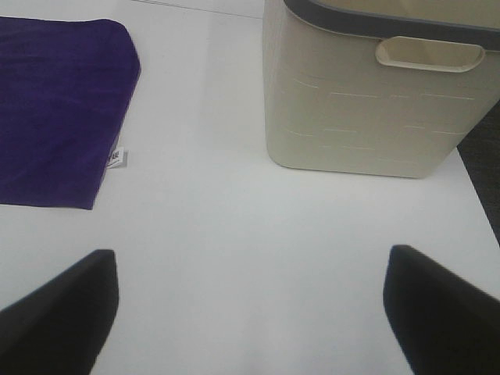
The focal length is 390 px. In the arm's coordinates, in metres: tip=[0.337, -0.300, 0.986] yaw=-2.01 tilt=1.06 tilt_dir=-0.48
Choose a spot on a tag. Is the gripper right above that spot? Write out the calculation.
Tag: pixel (116, 157)
Going straight down, the gripper lands: below the image
Offset right in the image ≈ -0.127 m
Offset up in the image ≈ 0.253 m
Image right, in the arm's axes = (cos(yaw), sin(yaw)) = (cos(-2.01), sin(-2.01)) = (-0.425, -0.905)
Image up, in the arm's axes = (-sin(yaw), cos(yaw)) = (0.905, -0.425)
Move = offset right · image right + offset up · image up = -0.127 · (-0.425, -0.905) + 0.253 · (0.905, -0.425) = (0.283, 0.007) m
Goal = tip + move = (0.337, -0.300) + (0.283, 0.007) = (0.620, -0.293) m
Distance to move = √(0.283² + 0.007²) = 0.283 m
Lined up (within 0.02 m)? 0.283 ≥ 0.02, so no
